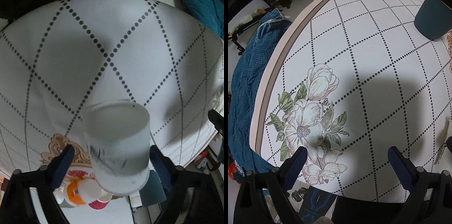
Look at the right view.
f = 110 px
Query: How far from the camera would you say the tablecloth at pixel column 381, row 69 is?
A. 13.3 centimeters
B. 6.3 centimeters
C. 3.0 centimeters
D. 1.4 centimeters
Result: A. 13.3 centimeters
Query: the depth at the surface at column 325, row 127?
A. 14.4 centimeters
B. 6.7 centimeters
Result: A. 14.4 centimeters
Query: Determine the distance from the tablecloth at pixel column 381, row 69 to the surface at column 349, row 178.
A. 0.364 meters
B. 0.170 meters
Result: B. 0.170 meters
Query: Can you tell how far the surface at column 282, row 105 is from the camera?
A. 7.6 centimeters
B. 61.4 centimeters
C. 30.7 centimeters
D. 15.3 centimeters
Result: D. 15.3 centimeters
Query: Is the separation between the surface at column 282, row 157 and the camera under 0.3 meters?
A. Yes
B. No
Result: A. Yes
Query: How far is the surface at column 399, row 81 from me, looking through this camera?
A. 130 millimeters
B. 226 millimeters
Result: A. 130 millimeters
